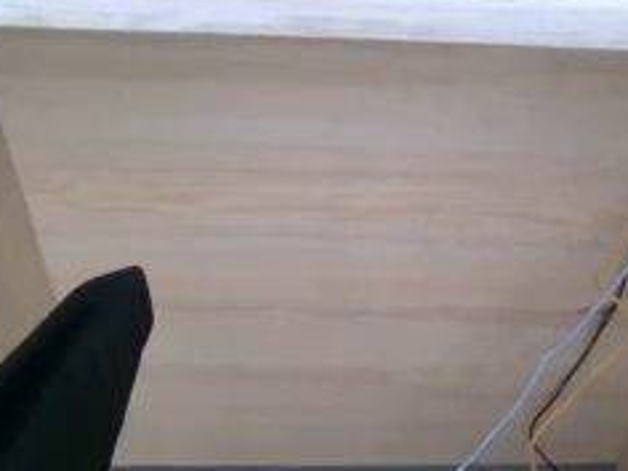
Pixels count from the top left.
depth of the point at (453,307)
In mm, please.
1066mm
Give me the depth of the point at (445,256). In mm, please.
1016mm
The point at (254,416) vs the point at (171,264): is the first one farther from the camera?
yes
Tell me the distance from the camera to the point at (219,195). In mm, please.
980mm
